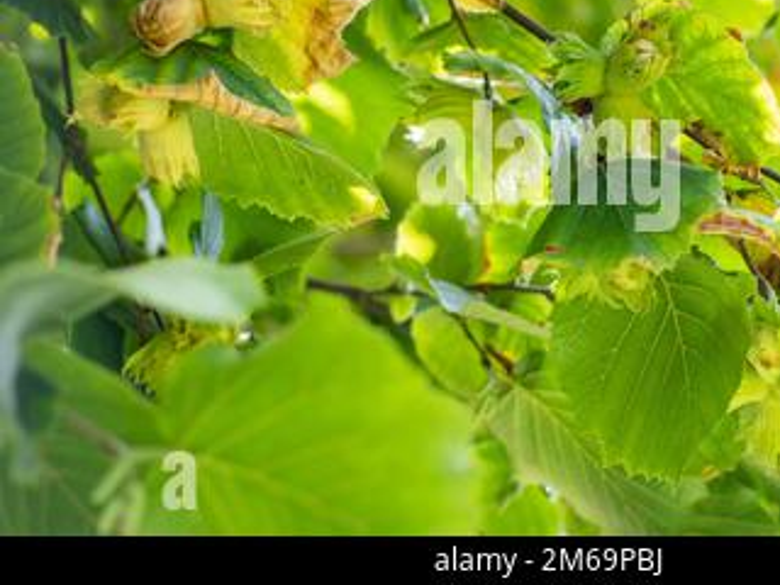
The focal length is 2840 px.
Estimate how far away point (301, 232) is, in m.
0.839
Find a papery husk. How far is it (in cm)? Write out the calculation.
Location: (259, 20)
Endpoints: (140, 6), (342, 30)
Span in pixels = √((342 − 140)² + (30 − 6)²) = 203 px
Real span ≈ 5.4 cm
Depth = focal length × real span ÷ span in pixels = 2840 × 5.4 ÷ 203 = 75.5 cm
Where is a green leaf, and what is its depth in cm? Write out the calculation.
Location: (318, 437)
Endpoints: (164, 425), (469, 452)
Span in pixels = √((469 − 164)² + (452 − 425)²) = 306 px
Real span ≈ 6.4 cm
Depth = focal length × real span ÷ span in pixels = 2840 × 6.4 ÷ 306 = 59.4 cm
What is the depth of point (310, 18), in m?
0.762
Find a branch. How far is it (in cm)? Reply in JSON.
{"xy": [67, 79], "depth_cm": 86.7}
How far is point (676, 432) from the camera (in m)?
0.771
